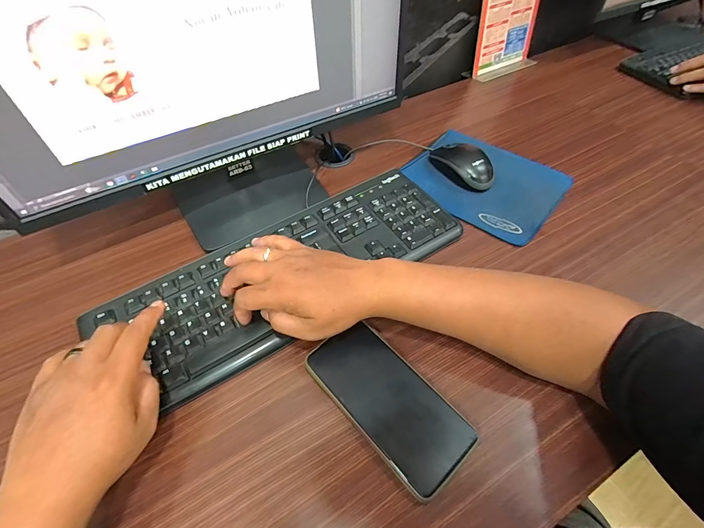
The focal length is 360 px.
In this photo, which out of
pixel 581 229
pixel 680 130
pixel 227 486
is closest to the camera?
pixel 227 486

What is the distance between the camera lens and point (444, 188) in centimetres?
53.0

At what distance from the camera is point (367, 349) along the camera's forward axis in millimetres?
367

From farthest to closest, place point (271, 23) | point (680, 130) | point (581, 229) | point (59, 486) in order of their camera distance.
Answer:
point (680, 130), point (581, 229), point (271, 23), point (59, 486)

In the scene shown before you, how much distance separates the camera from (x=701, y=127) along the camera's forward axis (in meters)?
0.680

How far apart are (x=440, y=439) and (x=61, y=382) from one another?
308mm

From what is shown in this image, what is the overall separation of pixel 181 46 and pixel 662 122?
89.2cm

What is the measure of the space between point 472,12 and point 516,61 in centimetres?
16.7

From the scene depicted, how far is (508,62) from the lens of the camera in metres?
0.752

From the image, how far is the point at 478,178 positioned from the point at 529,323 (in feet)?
0.883

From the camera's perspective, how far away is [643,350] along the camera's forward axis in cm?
27.2

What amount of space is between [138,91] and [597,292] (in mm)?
475

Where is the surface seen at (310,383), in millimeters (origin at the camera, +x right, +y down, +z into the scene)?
(-41, 120, 359)

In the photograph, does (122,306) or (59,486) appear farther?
(122,306)

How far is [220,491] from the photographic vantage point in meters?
0.306

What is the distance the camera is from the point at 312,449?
324 mm

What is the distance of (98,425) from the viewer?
25.6 cm

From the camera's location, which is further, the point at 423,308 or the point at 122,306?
the point at 122,306

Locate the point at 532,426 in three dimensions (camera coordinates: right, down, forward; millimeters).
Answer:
(166, 149, 329)

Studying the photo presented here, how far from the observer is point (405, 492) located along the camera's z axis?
29.9 cm

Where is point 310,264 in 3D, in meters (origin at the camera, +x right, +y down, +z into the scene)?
(-0.039, 0.001, 0.344)

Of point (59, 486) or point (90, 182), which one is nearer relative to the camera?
point (59, 486)

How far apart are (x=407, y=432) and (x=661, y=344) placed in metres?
0.210
